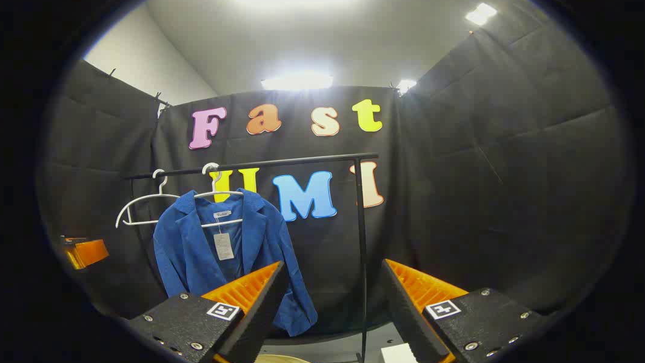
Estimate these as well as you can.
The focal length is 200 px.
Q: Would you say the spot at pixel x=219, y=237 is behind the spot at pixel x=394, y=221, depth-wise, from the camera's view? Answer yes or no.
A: No
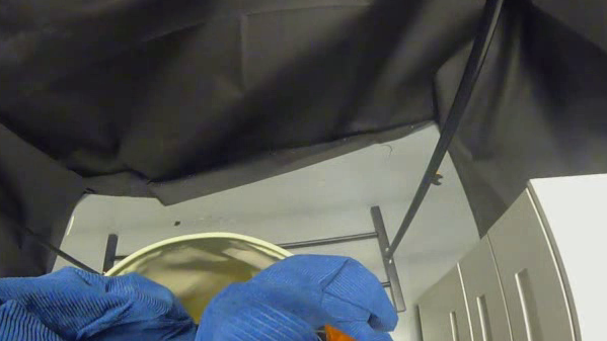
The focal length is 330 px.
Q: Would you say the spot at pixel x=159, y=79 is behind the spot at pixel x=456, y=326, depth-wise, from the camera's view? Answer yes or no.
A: Yes
